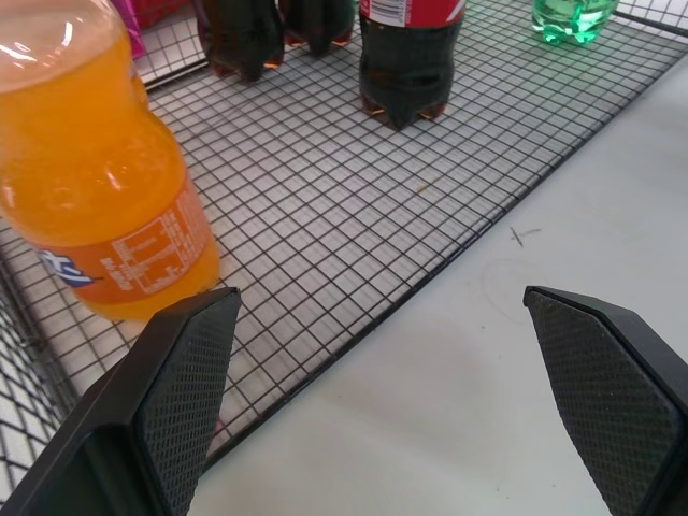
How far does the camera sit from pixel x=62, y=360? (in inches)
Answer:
7.3 in
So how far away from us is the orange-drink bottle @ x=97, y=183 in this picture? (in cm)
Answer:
13.4 cm
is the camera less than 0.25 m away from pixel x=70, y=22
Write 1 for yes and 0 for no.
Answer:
1
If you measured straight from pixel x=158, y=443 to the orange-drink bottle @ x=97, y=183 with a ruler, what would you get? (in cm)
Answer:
10.1 cm
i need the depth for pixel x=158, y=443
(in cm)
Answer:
6.4 cm
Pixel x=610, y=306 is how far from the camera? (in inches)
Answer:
3.2 in
